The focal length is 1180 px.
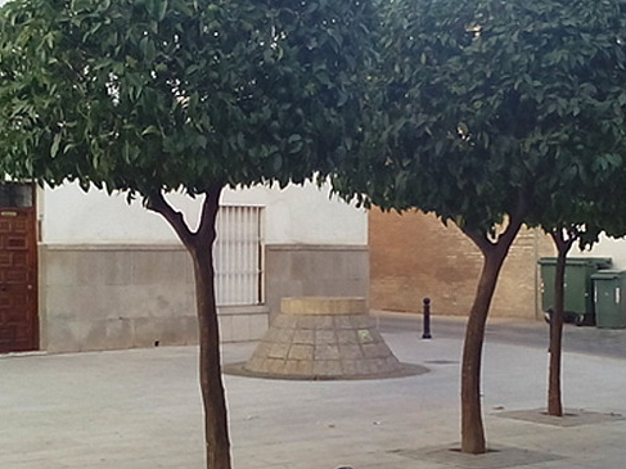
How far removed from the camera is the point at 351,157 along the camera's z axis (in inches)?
351

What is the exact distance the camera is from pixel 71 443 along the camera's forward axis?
10905 millimetres

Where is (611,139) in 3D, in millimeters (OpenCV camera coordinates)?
(2397, -764, 9487)

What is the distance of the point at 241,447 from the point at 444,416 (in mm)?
3016

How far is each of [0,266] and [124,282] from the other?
2.25m

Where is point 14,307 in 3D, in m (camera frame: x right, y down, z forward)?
(-4.94, 1.22, 19.62)

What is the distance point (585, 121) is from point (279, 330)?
28.0ft

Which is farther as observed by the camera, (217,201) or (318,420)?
(318,420)

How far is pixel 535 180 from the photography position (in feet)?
32.3

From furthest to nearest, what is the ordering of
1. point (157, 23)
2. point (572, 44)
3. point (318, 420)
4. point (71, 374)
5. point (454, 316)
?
1. point (454, 316)
2. point (71, 374)
3. point (318, 420)
4. point (572, 44)
5. point (157, 23)

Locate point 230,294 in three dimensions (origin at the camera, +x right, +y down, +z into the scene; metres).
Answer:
(-1.56, 1.15, 22.41)

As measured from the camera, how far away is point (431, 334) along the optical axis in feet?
81.3

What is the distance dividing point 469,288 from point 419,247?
2.34m

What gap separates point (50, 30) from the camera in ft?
24.7

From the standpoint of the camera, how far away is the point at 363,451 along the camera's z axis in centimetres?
1053

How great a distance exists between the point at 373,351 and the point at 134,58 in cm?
1032

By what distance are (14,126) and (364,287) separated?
663 inches

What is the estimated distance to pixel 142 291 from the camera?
20972 mm

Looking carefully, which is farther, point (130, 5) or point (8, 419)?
point (8, 419)

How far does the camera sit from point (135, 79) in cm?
725

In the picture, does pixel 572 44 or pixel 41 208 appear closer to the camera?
pixel 572 44

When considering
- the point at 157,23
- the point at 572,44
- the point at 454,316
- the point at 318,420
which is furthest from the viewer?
the point at 454,316

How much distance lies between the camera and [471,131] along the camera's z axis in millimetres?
9753
